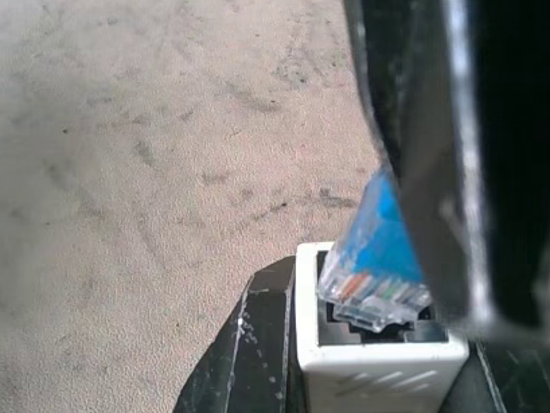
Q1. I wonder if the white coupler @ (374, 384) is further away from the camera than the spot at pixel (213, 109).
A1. No

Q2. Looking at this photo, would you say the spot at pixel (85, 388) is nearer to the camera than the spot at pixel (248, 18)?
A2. Yes

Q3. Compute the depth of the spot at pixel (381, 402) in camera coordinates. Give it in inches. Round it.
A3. 3 inches

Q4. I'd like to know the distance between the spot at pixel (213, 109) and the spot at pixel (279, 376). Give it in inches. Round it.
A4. 3 inches

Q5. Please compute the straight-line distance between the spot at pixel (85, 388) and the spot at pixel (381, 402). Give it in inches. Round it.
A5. 2 inches

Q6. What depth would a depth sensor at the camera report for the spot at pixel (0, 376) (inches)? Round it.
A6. 4 inches

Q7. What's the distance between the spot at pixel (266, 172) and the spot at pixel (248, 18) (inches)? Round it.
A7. 2 inches

